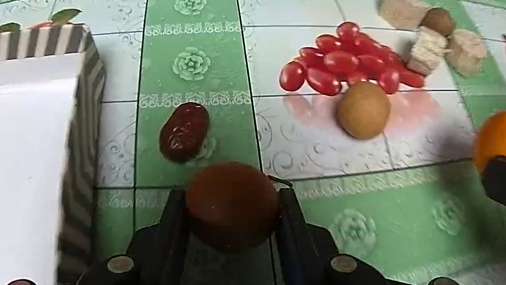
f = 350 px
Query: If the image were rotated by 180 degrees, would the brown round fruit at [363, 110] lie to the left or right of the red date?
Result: left
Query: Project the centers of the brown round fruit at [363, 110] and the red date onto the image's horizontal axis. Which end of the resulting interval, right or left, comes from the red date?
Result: left
